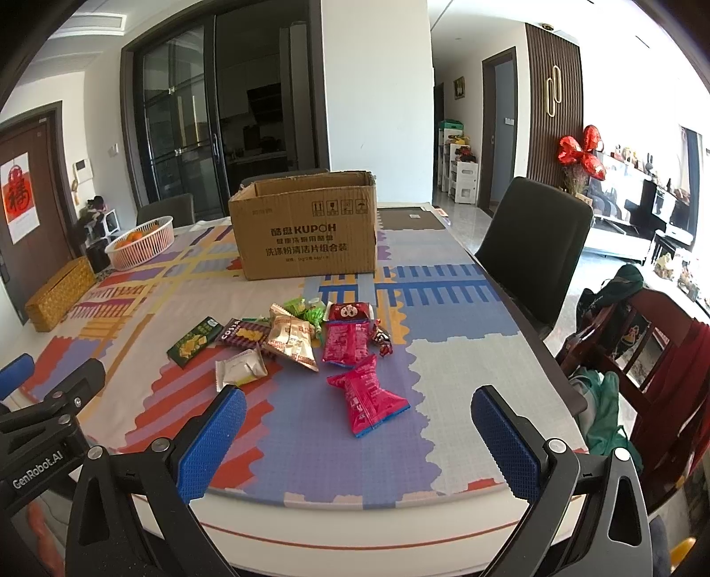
lens-to-pixel (434, 341) distance (centimetres):
32
lens-to-pixel (126, 279) distance (centimetres):
53
lens-to-pixel (216, 383) distance (centimetres):
28
lens-to-pixel (374, 132) distance (centimetres):
130
lens-to-pixel (512, 167) distance (centimetres):
223
lens-to-pixel (178, 282) distance (centimetres):
48
